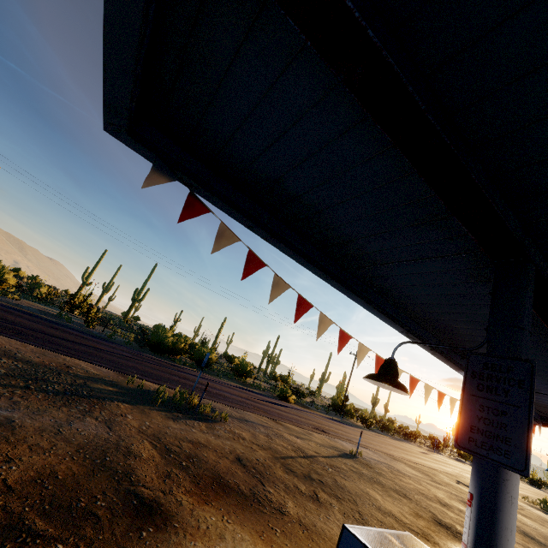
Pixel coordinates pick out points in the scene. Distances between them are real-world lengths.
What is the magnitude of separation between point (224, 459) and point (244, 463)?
0.56 m

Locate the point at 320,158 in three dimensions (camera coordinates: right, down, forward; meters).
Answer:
(0.45, -1.11, 2.63)

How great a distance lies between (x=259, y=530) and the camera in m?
4.29

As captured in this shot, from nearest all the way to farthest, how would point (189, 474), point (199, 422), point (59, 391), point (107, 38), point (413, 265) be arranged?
point (107, 38)
point (413, 265)
point (189, 474)
point (59, 391)
point (199, 422)

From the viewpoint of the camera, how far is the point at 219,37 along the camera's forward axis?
77.6 inches

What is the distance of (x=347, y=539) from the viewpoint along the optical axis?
150 centimetres

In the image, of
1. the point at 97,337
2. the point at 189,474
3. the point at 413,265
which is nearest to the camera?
the point at 413,265

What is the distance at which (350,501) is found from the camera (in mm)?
7109

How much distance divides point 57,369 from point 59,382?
109 centimetres

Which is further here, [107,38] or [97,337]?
[97,337]

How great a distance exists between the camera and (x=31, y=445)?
13.2 ft

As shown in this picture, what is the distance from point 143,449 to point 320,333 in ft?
13.5

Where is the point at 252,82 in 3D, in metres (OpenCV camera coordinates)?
(-0.17, -1.53, 2.19)

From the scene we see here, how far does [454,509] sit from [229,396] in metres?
10.2

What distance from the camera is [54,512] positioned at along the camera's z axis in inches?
121

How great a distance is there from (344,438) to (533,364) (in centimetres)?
1653

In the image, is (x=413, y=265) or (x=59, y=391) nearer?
(x=413, y=265)

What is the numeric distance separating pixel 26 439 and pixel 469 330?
7.37m

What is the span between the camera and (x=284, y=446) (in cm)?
940

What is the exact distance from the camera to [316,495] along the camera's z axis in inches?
259

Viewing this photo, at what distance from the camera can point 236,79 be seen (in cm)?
221

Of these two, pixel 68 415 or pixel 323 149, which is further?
pixel 68 415

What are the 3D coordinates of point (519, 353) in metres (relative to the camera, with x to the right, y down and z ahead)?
(2.01, 0.65, 2.24)
